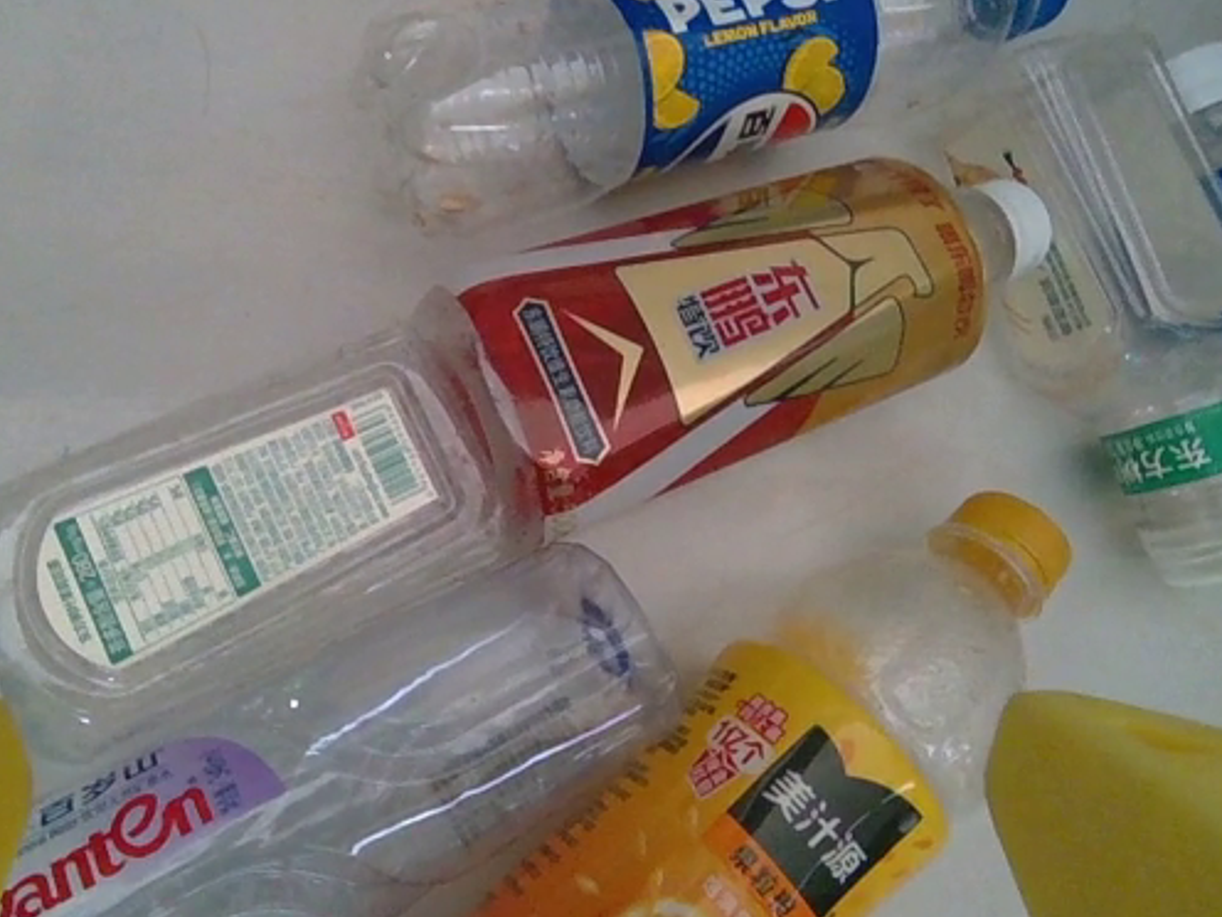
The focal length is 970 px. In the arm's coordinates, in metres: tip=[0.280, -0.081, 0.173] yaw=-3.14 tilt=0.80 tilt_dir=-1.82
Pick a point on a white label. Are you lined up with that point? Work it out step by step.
White label: pixel (232, 533)
Spot straight below the gripper: (370, 723)
Offset right in the picture ≈ -0.031 m
Offset up in the picture ≈ 0.036 m
Picture right, in the arm's axes = (cos(yaw), sin(yaw)) = (cos(-3.14), sin(-3.14)) = (-1.000, -0.002)
Picture up, in the arm's axes = (-sin(yaw), cos(yaw)) = (0.002, -1.000)
Move = offset right · picture right + offset up · picture up = -0.031 · (-1.000, -0.002) + 0.036 · (0.002, -1.000) = (0.031, -0.036) m
New position = tip + move = (0.280, -0.081) + (0.031, -0.036) = (0.311, -0.117) m
Length of the move = √(0.031² + (-0.036)²) = 0.048 m
Lined up (within 0.02 m)? 0.048 ≥ 0.02, so no
